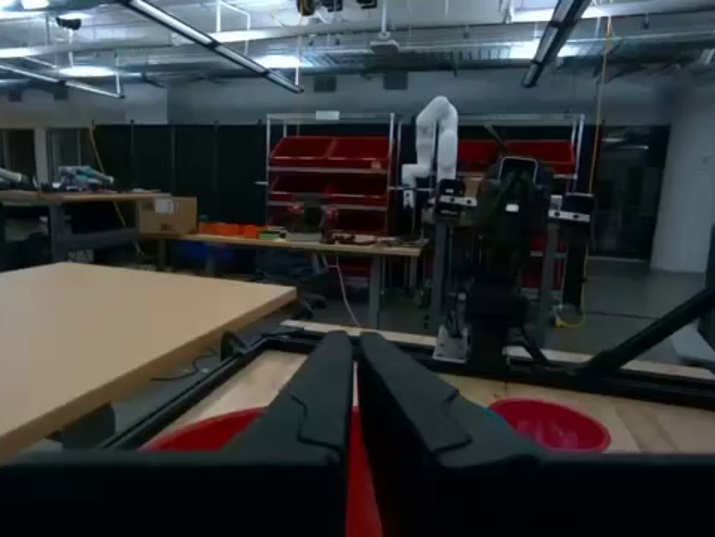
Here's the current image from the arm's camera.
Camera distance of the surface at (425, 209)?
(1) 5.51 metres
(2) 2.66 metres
(2)
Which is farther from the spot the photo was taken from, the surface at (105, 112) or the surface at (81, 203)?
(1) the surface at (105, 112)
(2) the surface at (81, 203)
(1)
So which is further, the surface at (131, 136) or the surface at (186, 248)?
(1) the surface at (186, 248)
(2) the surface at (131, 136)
(2)
